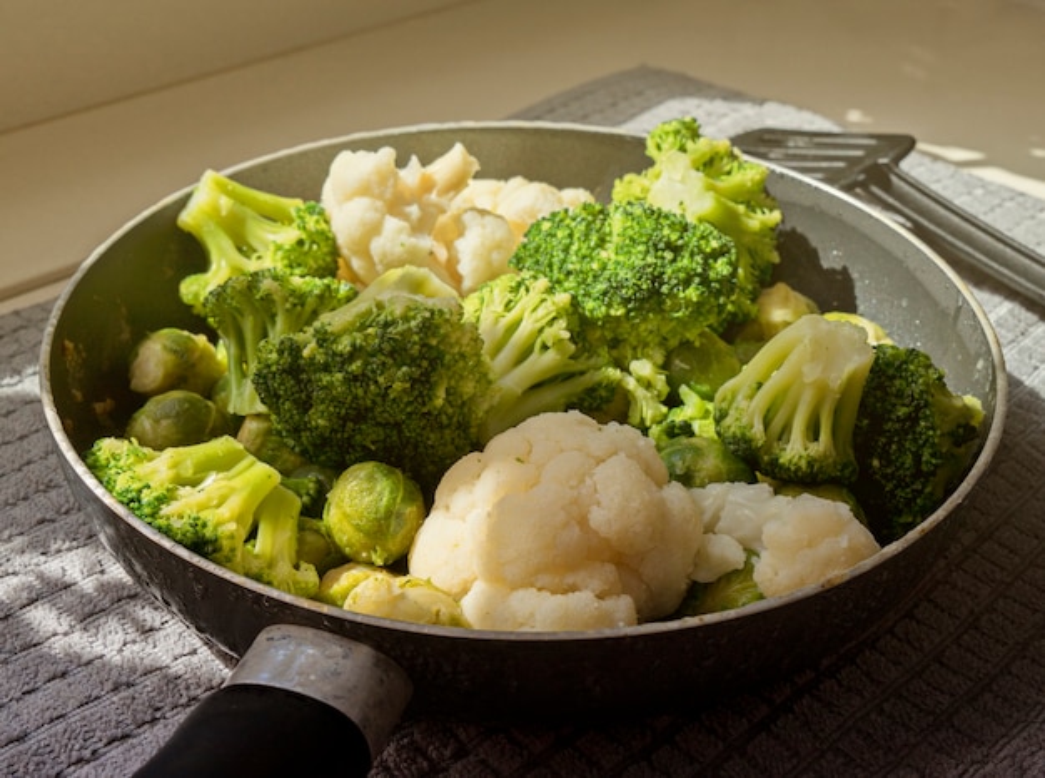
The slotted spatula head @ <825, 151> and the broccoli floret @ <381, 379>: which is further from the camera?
slotted spatula head
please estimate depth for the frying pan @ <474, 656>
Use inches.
15.0
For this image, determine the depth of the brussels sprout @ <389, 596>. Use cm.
41.4
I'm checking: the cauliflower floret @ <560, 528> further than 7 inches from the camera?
yes
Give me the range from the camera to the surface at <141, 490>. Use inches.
17.1
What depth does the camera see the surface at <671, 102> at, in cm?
77.0
